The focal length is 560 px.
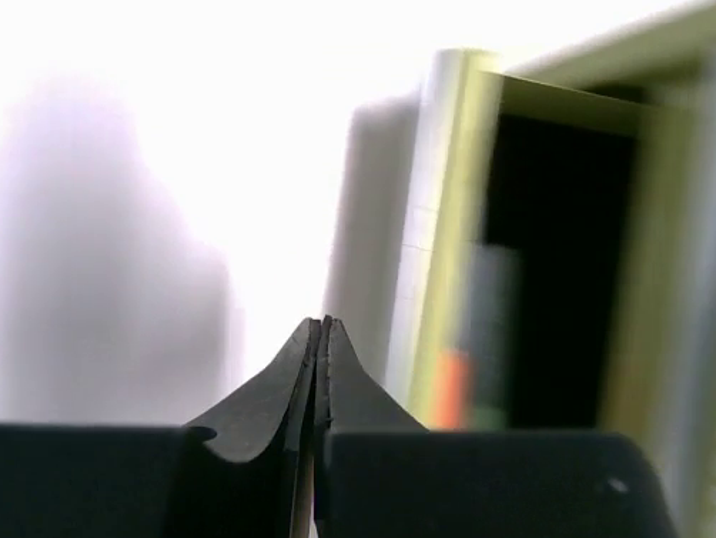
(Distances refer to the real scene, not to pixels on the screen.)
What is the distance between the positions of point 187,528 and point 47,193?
237 millimetres

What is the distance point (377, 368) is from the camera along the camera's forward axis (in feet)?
0.917

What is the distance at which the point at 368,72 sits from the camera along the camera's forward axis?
260 mm

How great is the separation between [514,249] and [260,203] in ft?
0.389

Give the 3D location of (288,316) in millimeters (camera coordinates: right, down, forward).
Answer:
(-33, 22, 266)

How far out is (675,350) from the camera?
6.51 inches

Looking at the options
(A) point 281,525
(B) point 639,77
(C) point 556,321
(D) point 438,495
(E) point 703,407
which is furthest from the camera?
(C) point 556,321

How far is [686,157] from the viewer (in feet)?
0.581

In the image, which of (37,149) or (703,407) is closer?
(703,407)

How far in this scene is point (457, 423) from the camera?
25.1 centimetres

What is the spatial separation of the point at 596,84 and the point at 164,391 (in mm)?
224

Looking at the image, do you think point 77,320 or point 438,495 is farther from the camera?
point 77,320

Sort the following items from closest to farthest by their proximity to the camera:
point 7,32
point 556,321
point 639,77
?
point 639,77, point 7,32, point 556,321

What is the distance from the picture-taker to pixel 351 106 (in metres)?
0.261

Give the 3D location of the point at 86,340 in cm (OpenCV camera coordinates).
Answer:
(-12.1, 3.2, 24.5)

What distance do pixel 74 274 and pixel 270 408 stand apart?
19.0 centimetres

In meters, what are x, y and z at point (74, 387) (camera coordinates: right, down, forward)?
(-0.127, 0.053, 0.246)

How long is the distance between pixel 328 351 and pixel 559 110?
0.175 meters

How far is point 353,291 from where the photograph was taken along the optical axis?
27.2 centimetres

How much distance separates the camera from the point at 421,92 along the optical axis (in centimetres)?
26.8

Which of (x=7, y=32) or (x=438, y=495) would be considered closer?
(x=438, y=495)

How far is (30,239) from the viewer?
23.5cm

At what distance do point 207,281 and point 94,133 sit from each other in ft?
0.262
